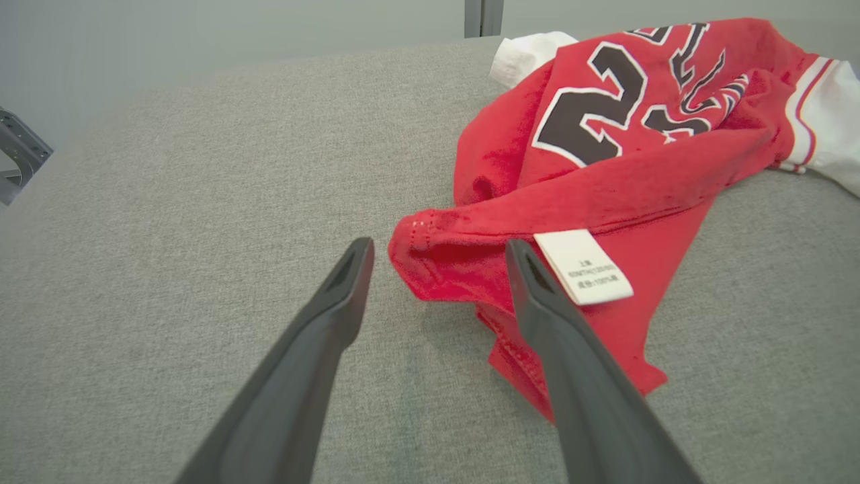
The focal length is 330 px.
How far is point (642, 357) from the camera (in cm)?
12.8
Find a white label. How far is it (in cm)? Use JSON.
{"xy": [584, 265], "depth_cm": 12.1}
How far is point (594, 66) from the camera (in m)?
0.167
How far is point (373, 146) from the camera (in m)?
0.247
